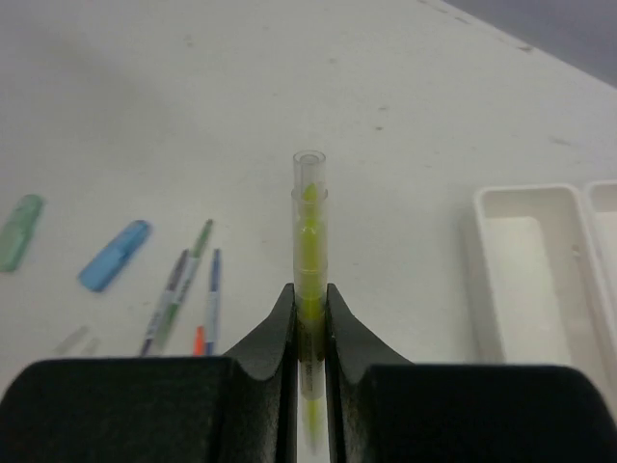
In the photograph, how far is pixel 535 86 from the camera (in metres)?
0.45

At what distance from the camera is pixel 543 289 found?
1.214 ft

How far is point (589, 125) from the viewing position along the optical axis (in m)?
0.43

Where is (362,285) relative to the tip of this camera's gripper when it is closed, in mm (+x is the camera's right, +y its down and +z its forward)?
(47, 30, 231)

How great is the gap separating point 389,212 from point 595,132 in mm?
257

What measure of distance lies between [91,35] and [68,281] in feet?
1.06

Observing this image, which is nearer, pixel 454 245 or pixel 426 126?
pixel 454 245

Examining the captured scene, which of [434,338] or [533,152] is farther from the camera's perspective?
[533,152]

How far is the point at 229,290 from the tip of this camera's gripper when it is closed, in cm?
25.0

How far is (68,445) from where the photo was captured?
30mm

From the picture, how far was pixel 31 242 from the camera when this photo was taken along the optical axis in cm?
40.1

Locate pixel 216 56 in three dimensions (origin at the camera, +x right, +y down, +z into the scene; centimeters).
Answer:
(-12.4, -22.6, 46.9)

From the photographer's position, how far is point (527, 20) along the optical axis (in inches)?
18.78

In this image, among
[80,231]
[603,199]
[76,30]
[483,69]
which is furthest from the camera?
[76,30]

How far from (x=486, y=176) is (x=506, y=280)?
0.381 ft

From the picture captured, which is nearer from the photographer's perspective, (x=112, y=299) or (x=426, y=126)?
(x=112, y=299)

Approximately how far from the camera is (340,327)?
98 millimetres

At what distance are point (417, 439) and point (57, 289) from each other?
0.45 m

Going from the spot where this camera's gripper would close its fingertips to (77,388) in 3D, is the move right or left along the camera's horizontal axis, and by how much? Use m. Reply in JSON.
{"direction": "left", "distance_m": 0.019}

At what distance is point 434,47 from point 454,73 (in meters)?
0.04

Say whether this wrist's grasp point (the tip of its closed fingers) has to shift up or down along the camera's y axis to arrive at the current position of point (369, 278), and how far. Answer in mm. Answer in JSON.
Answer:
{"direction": "down", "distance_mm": 23}

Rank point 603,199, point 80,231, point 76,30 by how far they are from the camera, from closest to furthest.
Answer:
point 603,199 < point 80,231 < point 76,30

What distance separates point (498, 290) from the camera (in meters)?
0.37

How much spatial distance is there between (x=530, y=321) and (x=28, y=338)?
493 millimetres

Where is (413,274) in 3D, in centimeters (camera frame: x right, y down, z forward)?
(9.8, 3.7, 38.2)

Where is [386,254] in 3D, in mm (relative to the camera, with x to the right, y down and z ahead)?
(71, 17, 389)

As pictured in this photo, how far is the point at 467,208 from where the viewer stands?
15.82 inches
